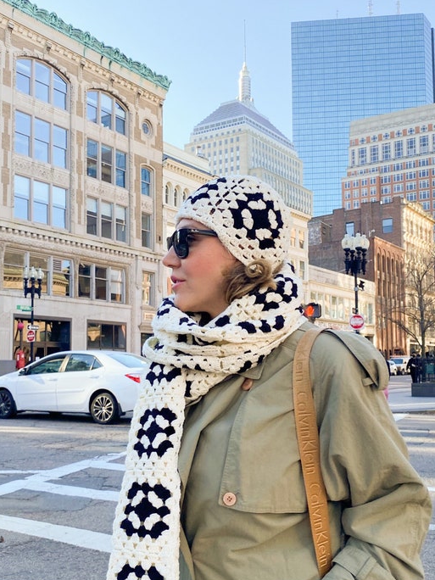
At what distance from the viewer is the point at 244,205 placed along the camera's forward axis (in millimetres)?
1728

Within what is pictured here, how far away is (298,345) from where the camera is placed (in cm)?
157

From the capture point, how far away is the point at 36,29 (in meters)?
37.8

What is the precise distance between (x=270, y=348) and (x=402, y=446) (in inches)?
16.5

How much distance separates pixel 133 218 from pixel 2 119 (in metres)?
11.5

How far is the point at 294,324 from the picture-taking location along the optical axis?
1.66 m

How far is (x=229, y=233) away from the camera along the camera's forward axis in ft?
5.55

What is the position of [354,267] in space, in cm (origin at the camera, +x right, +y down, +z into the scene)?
(520, -84, 2394)

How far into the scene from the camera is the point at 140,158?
45137 mm

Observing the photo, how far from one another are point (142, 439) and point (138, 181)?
44089 mm

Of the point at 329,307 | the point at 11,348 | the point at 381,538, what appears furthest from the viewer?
the point at 329,307

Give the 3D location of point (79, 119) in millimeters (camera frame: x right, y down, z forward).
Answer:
(-8834, -10831, 40417)

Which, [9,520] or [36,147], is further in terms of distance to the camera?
[36,147]

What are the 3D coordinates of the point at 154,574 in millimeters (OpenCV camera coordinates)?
(-157, 712, 1537)

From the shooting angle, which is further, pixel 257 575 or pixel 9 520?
pixel 9 520

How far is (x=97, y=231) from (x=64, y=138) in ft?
20.0

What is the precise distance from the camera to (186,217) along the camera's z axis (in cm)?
177

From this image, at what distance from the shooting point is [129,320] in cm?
4259

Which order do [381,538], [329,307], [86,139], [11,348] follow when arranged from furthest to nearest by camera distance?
[329,307] → [86,139] → [11,348] → [381,538]

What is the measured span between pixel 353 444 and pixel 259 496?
250 millimetres

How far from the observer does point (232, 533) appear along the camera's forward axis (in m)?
1.46

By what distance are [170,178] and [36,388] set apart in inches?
1492

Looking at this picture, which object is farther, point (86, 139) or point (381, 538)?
point (86, 139)
